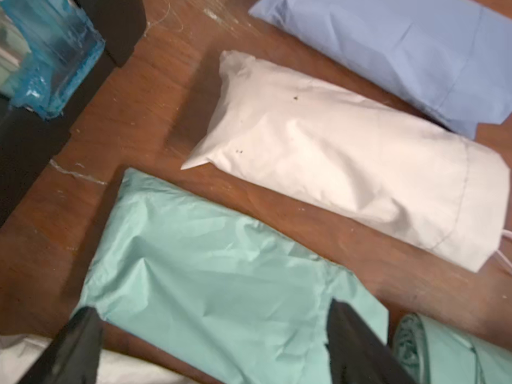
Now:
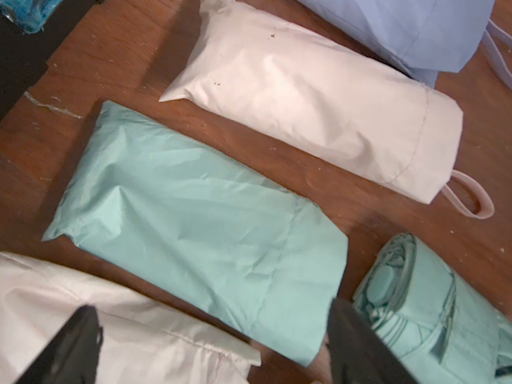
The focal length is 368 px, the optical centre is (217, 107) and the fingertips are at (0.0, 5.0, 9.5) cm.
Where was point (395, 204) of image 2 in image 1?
[439, 268]
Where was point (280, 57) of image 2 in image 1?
[304, 120]
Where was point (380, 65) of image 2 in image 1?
[414, 119]
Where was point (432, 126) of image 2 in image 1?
[475, 187]
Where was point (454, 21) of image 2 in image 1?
[494, 69]
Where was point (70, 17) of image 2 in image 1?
[90, 89]
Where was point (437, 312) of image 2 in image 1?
out of view
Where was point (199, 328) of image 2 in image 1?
out of view
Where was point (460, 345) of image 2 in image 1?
out of view
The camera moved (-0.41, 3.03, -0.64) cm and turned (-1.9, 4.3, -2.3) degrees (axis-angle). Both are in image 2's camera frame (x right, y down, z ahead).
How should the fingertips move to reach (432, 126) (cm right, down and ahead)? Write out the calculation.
Same point in image 1: (475, 187)
Lens distortion: small
Without the rotation = (475, 187) rotated by (1.9, -4.3, 2.3) degrees = (431, 180)
Parallax in y = 180 - 126 = 54 px
Pixels from centre = 180 - 107 = 73 px
Depth = (focal length × move down - pixels from centre × move ahead) / parallax = (368 × 3.03 - 73 × (-0.64)) / 54 = (1115.04 - (-46.72)) / 54 = 1161.76 / 54 = 21.5 cm
Right of the camera = (x - centre x) × depth / focal length = (432 - 217) × 21.5 / 368 = 12.6 cm
Down from the camera = (y - centre y) × depth / focal length = (126 - 107) × 21.5 / 368 = 1.1 cm
Offset = (right, down, depth) - fingertips = (12.6, 1.1, 21.5) - (0.0, 5.0, 9.5) = (12.6, -3.9, 12.0) cm
Between the fingers? no
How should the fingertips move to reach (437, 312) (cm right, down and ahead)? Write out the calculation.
Same point in image 1: out of view, so can't triangulate
Depth by eye ≈ 20.5 cm
Right of the camera ≈ 12.3 cm
Down from the camera ≈ 10.7 cm
Offset = (right, down, depth) - fingertips = (12.3, 10.7, 20.5) - (0.0, 5.0, 9.5) = (12.3, 5.7, 11.0) cm
Between the fingers? no
